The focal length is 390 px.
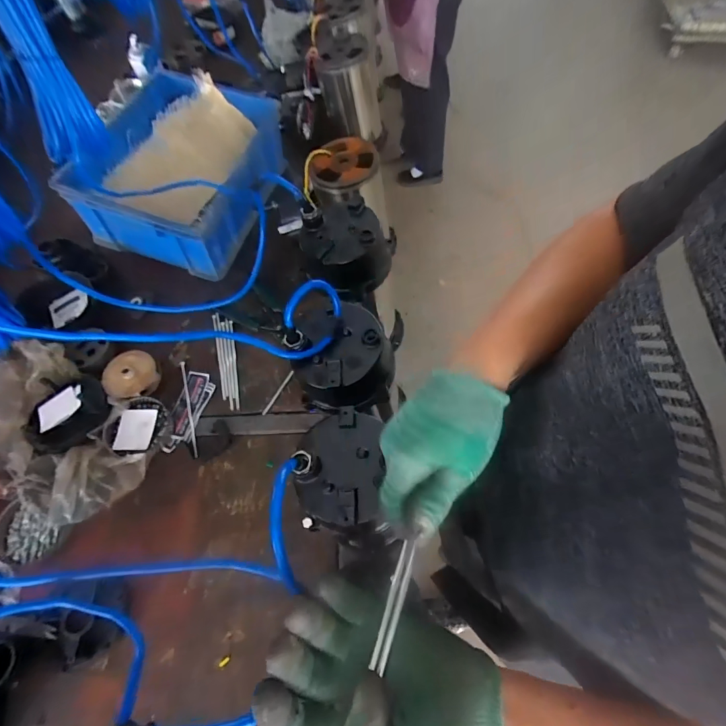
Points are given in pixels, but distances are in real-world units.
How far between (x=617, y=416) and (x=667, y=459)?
0.135 feet

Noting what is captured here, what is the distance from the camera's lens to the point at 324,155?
0.69 meters

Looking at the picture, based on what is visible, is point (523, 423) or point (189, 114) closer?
point (523, 423)

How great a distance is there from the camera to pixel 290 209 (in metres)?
0.85

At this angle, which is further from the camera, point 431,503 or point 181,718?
point 181,718

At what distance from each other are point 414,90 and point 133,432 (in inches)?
64.88

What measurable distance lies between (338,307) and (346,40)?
28.00 inches

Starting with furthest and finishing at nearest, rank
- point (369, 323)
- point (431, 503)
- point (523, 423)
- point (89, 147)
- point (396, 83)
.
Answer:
point (396, 83), point (89, 147), point (369, 323), point (523, 423), point (431, 503)

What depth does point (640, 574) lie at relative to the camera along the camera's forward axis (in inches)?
7.20

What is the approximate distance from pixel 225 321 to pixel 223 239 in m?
0.17

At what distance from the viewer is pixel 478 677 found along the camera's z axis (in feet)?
0.82

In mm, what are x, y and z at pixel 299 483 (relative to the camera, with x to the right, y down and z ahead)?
(-61, 117, 365)

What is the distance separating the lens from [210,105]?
885mm

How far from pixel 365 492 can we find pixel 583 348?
0.22 meters

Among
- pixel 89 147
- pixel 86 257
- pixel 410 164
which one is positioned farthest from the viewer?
pixel 410 164

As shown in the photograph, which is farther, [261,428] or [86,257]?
[86,257]

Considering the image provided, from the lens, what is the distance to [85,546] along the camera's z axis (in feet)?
1.86

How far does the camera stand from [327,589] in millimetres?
258

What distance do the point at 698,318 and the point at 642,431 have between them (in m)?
0.07

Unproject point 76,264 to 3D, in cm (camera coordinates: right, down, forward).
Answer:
(-56.6, -19.2, 79.3)

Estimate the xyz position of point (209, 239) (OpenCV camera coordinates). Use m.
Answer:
(-0.294, -0.234, 0.767)

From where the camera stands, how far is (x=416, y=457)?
0.915 feet

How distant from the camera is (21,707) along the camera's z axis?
0.48 meters
